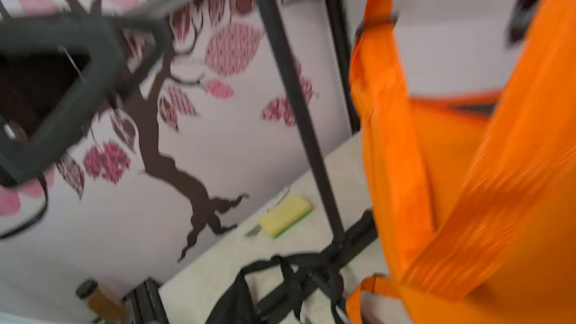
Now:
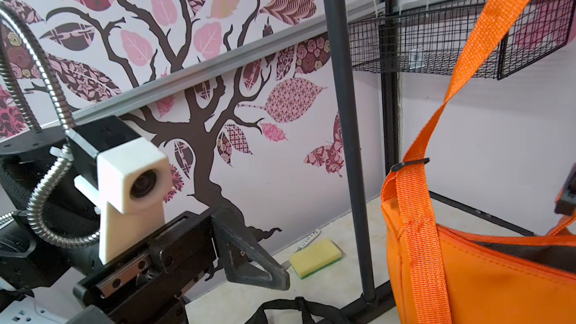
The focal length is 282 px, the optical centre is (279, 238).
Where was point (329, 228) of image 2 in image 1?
[297, 184]
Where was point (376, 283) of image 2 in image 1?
[345, 227]
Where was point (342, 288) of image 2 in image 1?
[316, 236]
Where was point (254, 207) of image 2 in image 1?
[216, 175]
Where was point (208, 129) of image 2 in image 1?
[145, 94]
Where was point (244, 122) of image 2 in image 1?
[184, 81]
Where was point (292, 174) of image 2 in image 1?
[249, 133]
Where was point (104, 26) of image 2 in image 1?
out of view
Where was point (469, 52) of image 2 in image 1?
out of view
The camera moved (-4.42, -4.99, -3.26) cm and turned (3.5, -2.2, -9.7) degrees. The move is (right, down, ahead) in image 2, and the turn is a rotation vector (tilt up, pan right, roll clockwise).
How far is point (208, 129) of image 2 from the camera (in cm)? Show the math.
Match in image 1: (145, 94)
Lens distortion: small, but non-square pixels can throw off triangulation
Depth ≈ 63.4 cm
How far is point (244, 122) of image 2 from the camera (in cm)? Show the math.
Match in image 1: (184, 81)
Lens distortion: small, but non-square pixels can throw off triangulation
Depth ≈ 65.9 cm
